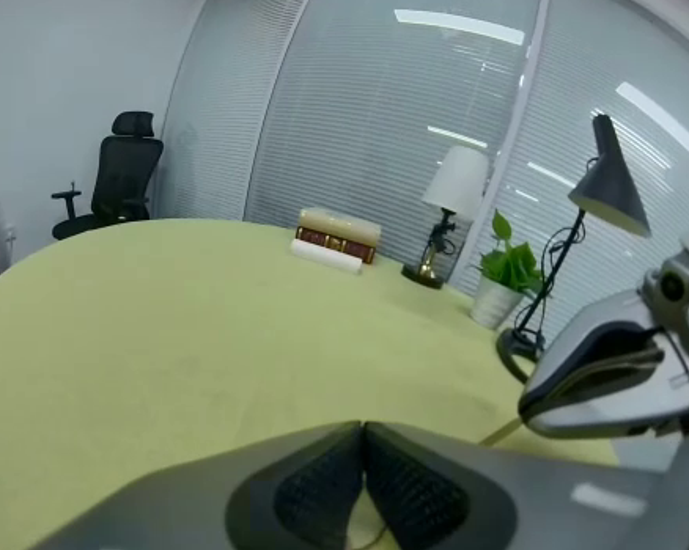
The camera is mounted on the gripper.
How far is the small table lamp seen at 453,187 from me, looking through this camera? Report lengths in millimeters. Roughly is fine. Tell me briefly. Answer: It's about 552mm away.
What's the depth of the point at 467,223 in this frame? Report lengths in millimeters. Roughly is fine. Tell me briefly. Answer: It's about 813mm away.
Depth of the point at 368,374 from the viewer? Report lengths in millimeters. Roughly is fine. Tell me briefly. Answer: 220mm.
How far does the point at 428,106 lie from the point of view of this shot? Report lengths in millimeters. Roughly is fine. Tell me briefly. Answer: Its depth is about 794mm.
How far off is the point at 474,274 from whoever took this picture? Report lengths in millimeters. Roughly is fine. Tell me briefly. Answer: Roughly 850mm.
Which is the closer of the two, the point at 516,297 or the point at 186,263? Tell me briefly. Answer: The point at 186,263 is nearer.
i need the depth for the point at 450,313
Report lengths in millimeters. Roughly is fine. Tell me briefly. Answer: About 468mm.
